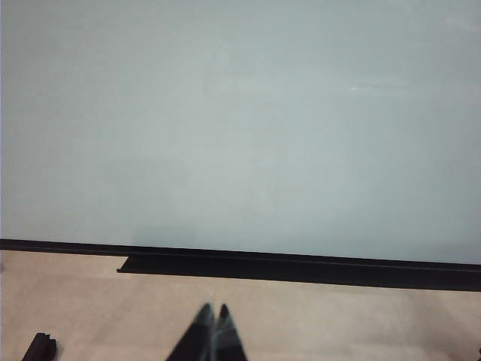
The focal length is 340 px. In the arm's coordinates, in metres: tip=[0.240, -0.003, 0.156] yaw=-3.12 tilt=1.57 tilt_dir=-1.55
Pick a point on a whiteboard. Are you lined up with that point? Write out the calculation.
Whiteboard: pixel (240, 113)
Where the gripper would land, going straight down: below the image
Error right in the image ≈ -0.002 m
Error up in the image ≈ 0.441 m
Image right, in the arm's axes = (cos(yaw), sin(yaw)) = (cos(-3.12), sin(-3.12)) = (-1.000, -0.022)
Image up, in the arm's axes = (-sin(yaw), cos(yaw)) = (0.022, -1.000)
Move = error right · image right + error up · image up = -0.002 · (-1.000, -0.022) + 0.441 · (0.022, -1.000) = (0.012, -0.441) m
New position = tip + move = (0.240, -0.003) + (0.012, -0.441) = (0.252, -0.444) m
Length of the move = √(0.012² + (-0.441)²) = 0.441 m
Lined up (within 0.02 m)? 0.441 ≥ 0.02, so no
